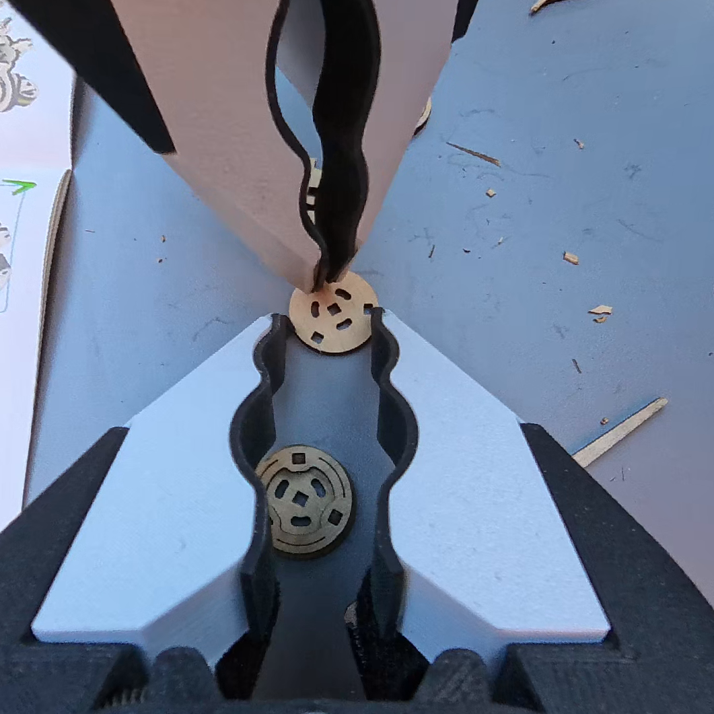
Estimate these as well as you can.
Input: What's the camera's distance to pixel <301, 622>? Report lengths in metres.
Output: 0.132m
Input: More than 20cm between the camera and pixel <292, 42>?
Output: No
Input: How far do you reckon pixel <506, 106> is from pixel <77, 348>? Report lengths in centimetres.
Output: 15.5cm
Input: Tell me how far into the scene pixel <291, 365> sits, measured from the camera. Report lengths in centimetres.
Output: 15.2cm
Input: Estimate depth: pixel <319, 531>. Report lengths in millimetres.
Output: 132mm
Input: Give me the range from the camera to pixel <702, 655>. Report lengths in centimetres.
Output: 6.2cm
